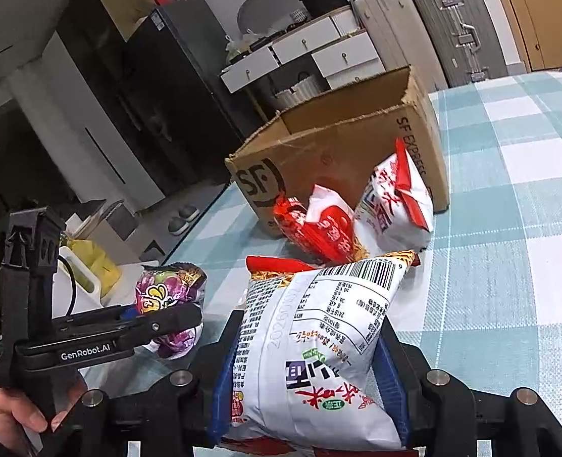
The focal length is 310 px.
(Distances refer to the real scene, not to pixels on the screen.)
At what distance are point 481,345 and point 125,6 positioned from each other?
2.98 m

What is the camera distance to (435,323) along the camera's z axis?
0.549 ft

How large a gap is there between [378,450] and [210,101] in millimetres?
2238

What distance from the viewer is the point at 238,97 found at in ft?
6.87

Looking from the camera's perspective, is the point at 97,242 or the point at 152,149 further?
the point at 152,149

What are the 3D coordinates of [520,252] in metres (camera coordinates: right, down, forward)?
(0.163, 0.014, 0.165)

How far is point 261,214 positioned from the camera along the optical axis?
0.33 metres

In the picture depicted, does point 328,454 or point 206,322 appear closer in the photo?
point 328,454

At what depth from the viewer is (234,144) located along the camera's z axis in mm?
2218

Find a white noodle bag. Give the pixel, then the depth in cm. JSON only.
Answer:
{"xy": [318, 348], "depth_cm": 8.5}

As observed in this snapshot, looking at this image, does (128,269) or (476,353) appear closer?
(476,353)

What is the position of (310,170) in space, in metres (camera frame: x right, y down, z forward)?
(0.025, -0.051, 0.266)

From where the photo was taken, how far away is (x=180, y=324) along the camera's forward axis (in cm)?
20.0

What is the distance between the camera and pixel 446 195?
0.23 metres

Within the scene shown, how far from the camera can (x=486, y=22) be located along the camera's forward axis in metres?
1.01

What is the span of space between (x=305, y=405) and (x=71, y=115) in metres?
3.90

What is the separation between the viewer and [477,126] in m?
0.32

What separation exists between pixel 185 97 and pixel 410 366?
239.0 cm
